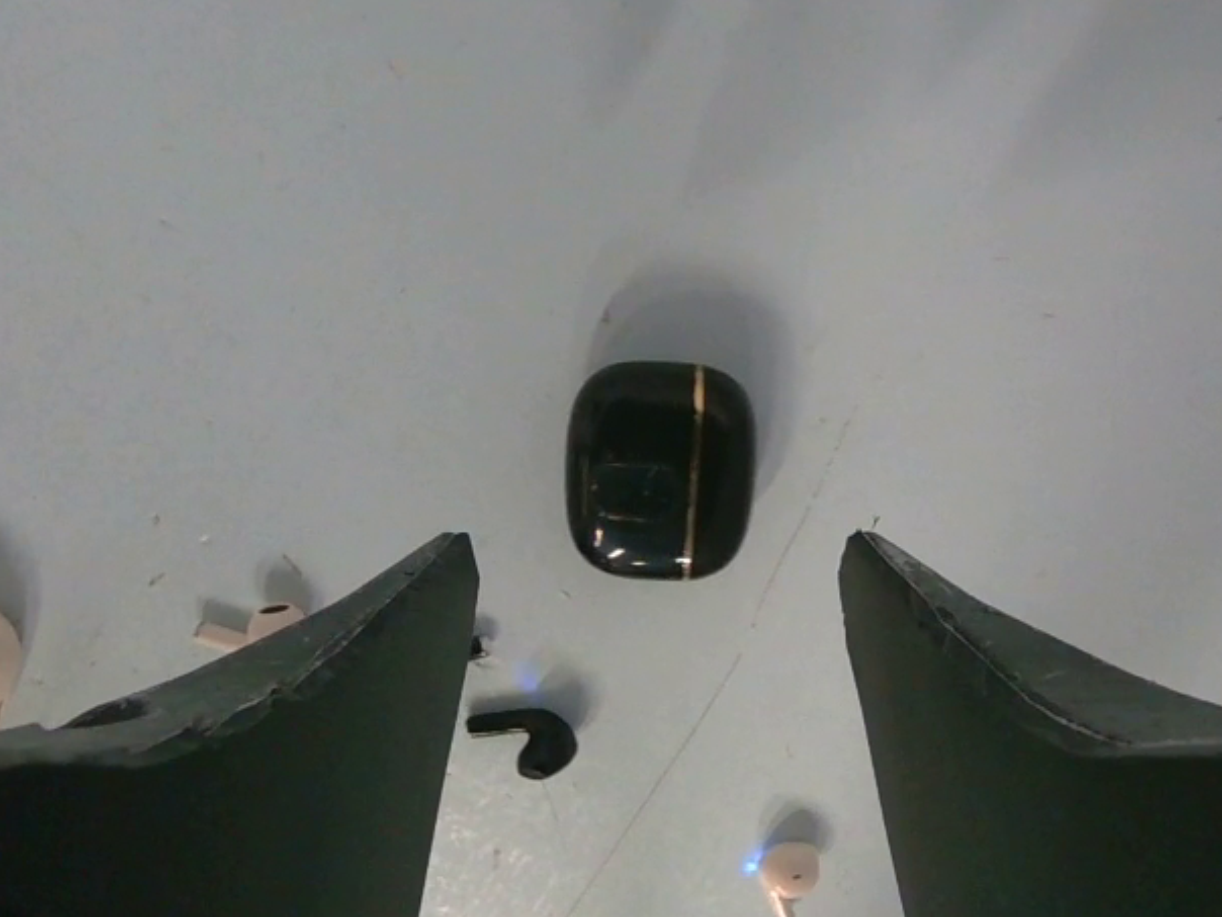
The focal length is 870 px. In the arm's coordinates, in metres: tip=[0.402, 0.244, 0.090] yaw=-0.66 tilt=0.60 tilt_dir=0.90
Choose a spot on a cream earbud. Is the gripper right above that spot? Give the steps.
Cream earbud: pixel (794, 857)
Spot straight below the gripper: (657, 465)
Error right in the picture ≈ 0.041 m
Error up in the picture ≈ -0.129 m
Picture right, in the arm's axes = (cos(yaw), sin(yaw)) = (cos(-0.66), sin(-0.66)) = (0.790, -0.613)
Picture up, in the arm's axes = (-sin(yaw), cos(yaw)) = (0.613, 0.790)
Move = error right * picture right + error up * picture up = 0.041 * (0.790, -0.613) + (-0.129) * (0.613, 0.790) = (-0.047, -0.127) m
New position = tip + move = (0.402, 0.244) + (-0.047, -0.127) = (0.355, 0.117) m
Length of the move = sqrt((-0.047)^2 + (-0.127)^2) = 0.135 m
Lined up (within 0.02 m)? 0.135 >= 0.02, so no
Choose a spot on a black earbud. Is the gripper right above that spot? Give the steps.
Black earbud: pixel (543, 760)
Spot straight below the gripper: (657, 465)
Error right in the picture ≈ -0.031 m
Error up in the picture ≈ -0.089 m
Picture right, in the arm's axes = (cos(yaw), sin(yaw)) = (cos(-0.66), sin(-0.66)) = (0.790, -0.613)
Picture up, in the arm's axes = (-sin(yaw), cos(yaw)) = (0.613, 0.790)
Move = error right * picture right + error up * picture up = -0.031 * (0.790, -0.613) + (-0.089) * (0.613, 0.790) = (-0.079, -0.051) m
New position = tip + move = (0.402, 0.244) + (-0.079, -0.051) = (0.323, 0.193) m
Length of the move = sqrt((-0.079)^2 + (-0.051)^2) = 0.094 m
Lined up (within 0.02 m)? 0.094 >= 0.02, so no
